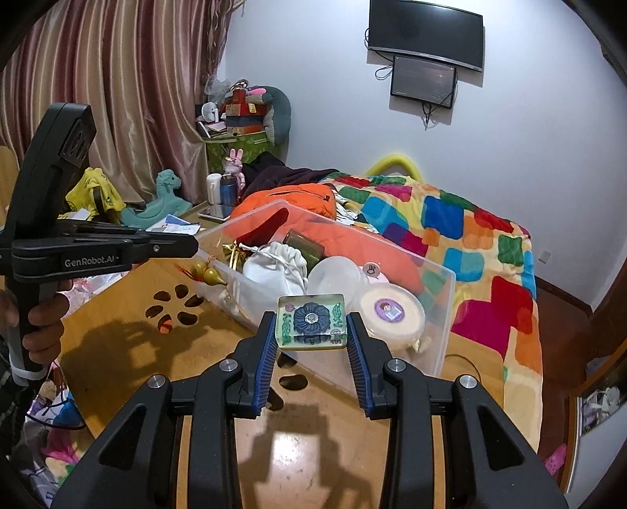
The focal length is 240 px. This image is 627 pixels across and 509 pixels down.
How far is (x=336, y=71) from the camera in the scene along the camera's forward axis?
1300 mm

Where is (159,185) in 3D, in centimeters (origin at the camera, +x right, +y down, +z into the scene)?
(-112.3, -55.9, 151.3)

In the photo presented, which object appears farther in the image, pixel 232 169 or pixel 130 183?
pixel 130 183

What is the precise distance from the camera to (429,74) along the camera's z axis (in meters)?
0.978

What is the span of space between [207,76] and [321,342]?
2.306m

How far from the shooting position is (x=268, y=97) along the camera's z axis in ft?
4.817

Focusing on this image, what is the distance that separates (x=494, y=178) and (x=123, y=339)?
1813 millimetres

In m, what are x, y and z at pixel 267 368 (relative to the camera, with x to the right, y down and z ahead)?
(-0.016, 0.041, 0.085)

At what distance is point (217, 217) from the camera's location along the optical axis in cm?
101.5

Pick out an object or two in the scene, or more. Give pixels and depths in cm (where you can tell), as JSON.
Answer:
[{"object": "wooden table", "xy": [117, 333], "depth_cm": 20.5}, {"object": "small yellow gourd charm", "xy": [207, 274], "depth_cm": 20.5}, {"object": "clear plastic bin", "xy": [444, 313]}, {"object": "white drawstring bag", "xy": [274, 269], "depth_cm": 23.1}, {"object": "white lid", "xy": [336, 274], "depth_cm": 24.8}, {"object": "dark flower", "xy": [311, 320], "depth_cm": 11.5}]

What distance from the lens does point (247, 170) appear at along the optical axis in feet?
3.727

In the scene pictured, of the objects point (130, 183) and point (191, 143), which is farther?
point (191, 143)

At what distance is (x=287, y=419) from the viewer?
171 millimetres

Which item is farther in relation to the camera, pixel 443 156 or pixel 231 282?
pixel 443 156

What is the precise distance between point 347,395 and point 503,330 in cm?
43.0

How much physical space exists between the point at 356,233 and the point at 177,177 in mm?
1798

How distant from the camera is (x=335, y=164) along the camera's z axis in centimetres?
173.1

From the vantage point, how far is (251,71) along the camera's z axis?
1555mm
